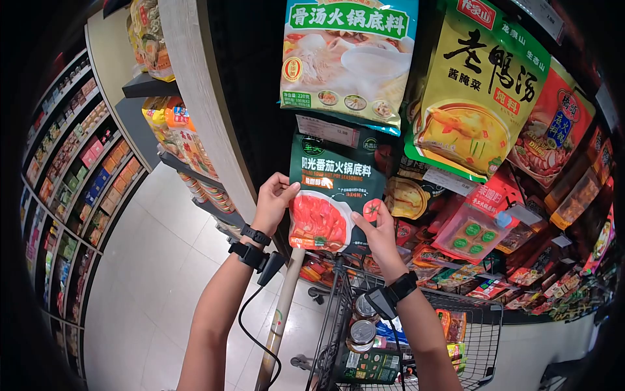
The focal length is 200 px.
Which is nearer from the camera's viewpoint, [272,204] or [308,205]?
[272,204]

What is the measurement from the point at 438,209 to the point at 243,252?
493 mm

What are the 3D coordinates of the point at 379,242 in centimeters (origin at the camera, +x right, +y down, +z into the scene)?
(9.4, 7.4, 33.6)

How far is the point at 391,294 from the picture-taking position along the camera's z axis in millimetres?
316

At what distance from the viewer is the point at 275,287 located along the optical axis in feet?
3.81

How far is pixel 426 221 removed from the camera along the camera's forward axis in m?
0.58

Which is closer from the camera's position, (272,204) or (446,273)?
(272,204)

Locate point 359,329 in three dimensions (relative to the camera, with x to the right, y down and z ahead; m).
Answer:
(0.110, 0.414, 0.541)

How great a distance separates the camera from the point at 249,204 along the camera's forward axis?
0.39 m

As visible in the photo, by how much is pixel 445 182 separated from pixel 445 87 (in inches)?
6.08

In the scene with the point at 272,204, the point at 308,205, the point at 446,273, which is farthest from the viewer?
the point at 446,273

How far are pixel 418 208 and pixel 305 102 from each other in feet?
1.37

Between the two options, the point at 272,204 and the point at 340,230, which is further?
the point at 340,230

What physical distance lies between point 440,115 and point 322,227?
28.0cm

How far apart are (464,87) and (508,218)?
1.197 feet

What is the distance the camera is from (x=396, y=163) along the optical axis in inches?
17.95

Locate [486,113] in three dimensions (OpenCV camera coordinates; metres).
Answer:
(0.206, -0.111, 0.175)

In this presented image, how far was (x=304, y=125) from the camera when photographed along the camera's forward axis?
306 millimetres

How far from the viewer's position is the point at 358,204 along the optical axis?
1.207ft

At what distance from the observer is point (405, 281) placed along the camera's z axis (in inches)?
12.34

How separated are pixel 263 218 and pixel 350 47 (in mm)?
287

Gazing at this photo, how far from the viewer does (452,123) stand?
203 millimetres

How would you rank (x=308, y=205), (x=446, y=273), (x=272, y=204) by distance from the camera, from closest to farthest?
(x=272, y=204) < (x=308, y=205) < (x=446, y=273)
